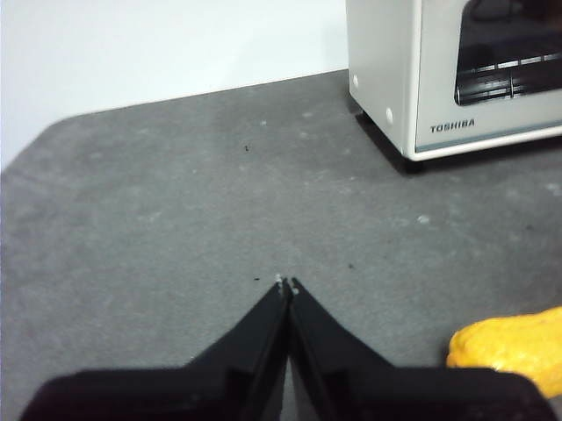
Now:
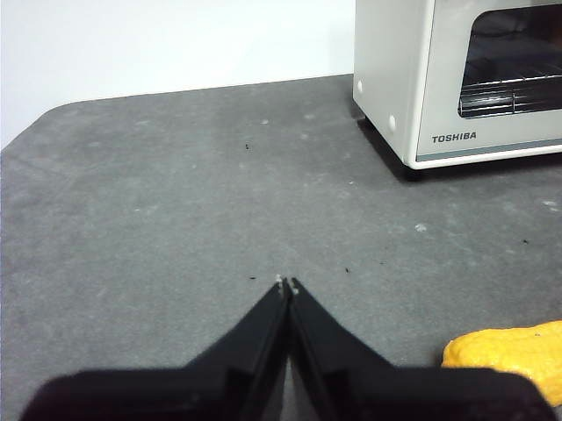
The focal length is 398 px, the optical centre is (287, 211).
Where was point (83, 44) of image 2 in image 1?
[80, 57]
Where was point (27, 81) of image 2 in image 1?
[27, 96]
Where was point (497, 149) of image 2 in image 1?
[497, 136]
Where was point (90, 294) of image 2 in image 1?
[97, 303]
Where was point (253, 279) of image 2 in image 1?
[257, 280]
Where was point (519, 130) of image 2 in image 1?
[518, 115]
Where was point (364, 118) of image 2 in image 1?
[362, 113]
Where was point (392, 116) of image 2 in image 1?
[389, 109]
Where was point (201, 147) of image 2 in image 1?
[201, 152]
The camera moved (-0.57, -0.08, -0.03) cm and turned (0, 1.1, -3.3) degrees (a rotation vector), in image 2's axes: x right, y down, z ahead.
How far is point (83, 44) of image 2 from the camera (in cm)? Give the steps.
Match in image 1: (80, 57)
Lens distortion: small
Corrected for the turn = (80, 57) rotated by (0, -1.1, 3.3) degrees = (80, 43)
Shift in x = 80 - 83 = -3 px, too small to triangulate
Depth ≈ 66.2 cm
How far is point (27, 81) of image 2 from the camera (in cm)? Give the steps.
Match in image 1: (27, 96)
Lens distortion: small
Corrected for the turn = (27, 96) rotated by (0, -1.1, 3.3) degrees = (23, 79)
Shift in x = 23 - 27 = -4 px, too small to triangulate
Depth ≈ 68.0 cm
